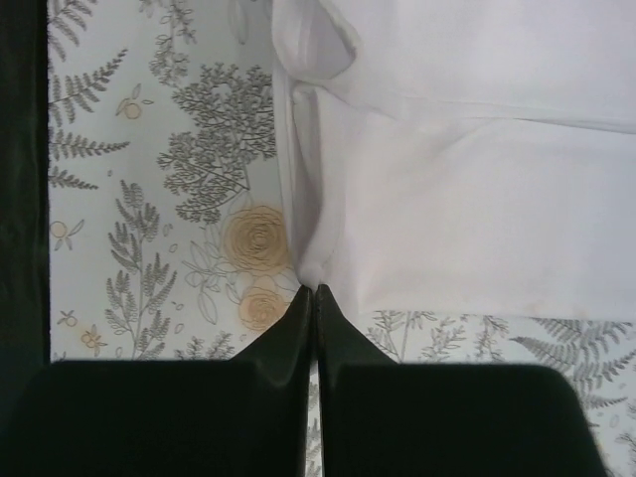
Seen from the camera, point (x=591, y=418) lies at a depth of 11.0 in.
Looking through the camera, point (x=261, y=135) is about 7.9 in away.
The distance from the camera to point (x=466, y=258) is 9.0 in.
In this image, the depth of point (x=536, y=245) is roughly 9.1 in.
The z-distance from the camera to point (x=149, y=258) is 8.3 in.
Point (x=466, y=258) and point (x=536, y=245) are 1.7 in apart.
